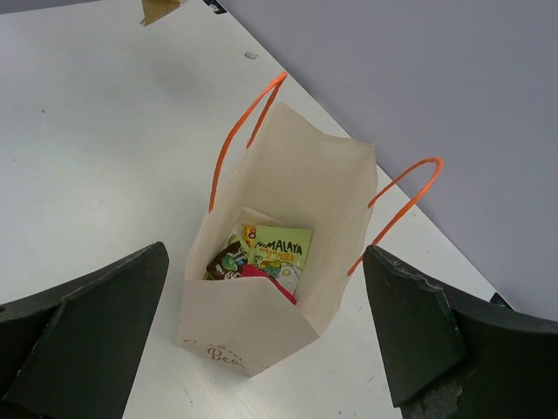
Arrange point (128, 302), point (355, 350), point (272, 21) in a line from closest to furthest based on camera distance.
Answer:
point (128, 302), point (355, 350), point (272, 21)

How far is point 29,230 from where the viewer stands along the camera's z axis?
1.534 ft

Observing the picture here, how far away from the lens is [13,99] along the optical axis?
0.557m

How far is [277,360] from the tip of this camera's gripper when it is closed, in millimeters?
218

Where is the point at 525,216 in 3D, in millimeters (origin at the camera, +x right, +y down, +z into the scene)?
(411, 4, 564)

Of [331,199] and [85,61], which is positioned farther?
[85,61]

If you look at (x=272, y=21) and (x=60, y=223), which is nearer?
(x=60, y=223)

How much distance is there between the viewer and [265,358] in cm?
34.6

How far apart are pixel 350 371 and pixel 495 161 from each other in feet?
1.349

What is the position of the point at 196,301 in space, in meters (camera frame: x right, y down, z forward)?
(-0.067, 0.071, 0.277)

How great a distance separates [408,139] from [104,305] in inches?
25.93

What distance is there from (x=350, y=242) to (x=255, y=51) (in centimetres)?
63.7

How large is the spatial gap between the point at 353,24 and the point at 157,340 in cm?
62.7

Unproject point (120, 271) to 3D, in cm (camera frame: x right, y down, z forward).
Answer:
(-5.1, 1.8, 10.8)

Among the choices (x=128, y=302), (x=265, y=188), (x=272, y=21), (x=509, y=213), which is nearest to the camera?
(x=128, y=302)

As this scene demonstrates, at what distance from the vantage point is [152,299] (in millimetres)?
134

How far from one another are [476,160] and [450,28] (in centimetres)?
21.6

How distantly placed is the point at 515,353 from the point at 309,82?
789 millimetres

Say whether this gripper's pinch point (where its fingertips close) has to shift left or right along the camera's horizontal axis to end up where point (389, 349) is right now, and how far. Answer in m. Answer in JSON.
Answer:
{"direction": "right", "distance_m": 0.044}

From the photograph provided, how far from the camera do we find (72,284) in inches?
3.87

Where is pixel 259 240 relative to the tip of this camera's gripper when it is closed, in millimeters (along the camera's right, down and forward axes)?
(-23, 22, 357)

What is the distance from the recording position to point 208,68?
724 millimetres

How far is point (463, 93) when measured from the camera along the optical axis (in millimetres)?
549

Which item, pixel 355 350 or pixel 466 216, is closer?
pixel 355 350

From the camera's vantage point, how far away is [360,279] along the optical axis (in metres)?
0.583

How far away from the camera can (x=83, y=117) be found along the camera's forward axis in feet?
1.899

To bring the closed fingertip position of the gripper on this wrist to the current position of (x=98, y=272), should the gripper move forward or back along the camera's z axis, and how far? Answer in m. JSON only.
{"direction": "back", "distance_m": 0.042}
